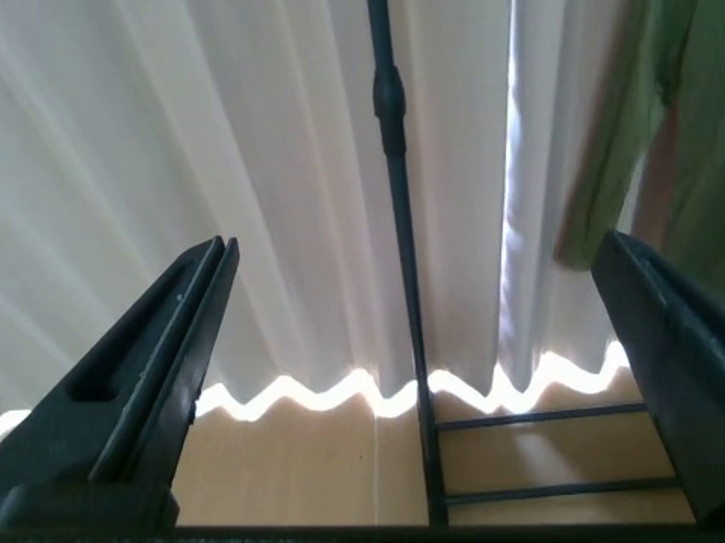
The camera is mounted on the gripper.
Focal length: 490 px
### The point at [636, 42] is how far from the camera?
Roughly 24.2in

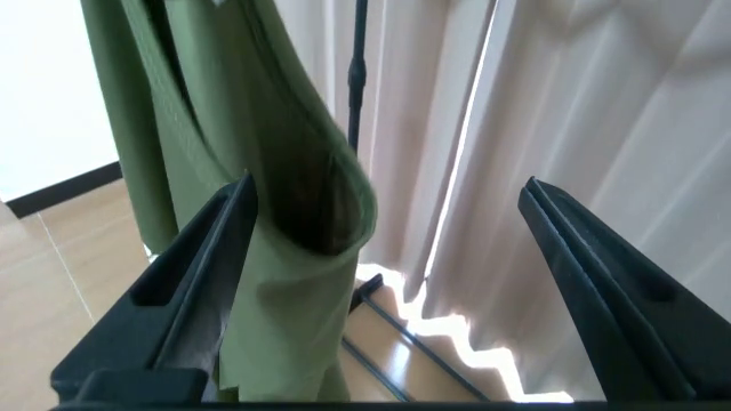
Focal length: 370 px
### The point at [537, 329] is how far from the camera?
Roughly 38.1in

